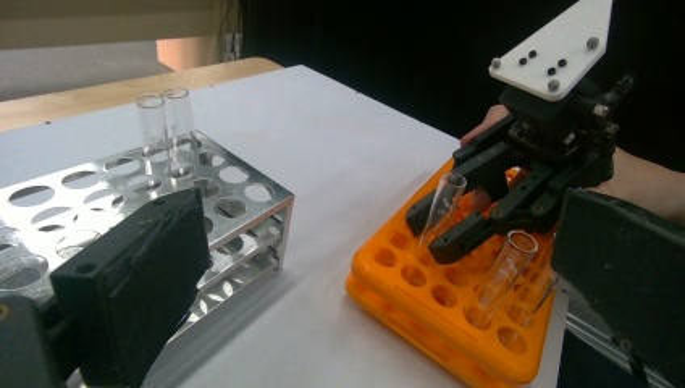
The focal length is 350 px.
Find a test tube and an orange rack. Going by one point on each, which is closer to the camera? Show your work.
Test tube: pixel (517, 251), depth ≈ 17.3 cm
Orange rack: pixel (414, 293), depth ≈ 21.9 cm
Comparison: 17.3 < 21.9
Closer to the camera: test tube
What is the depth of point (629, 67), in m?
0.829
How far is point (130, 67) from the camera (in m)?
1.987
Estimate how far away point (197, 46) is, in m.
1.818
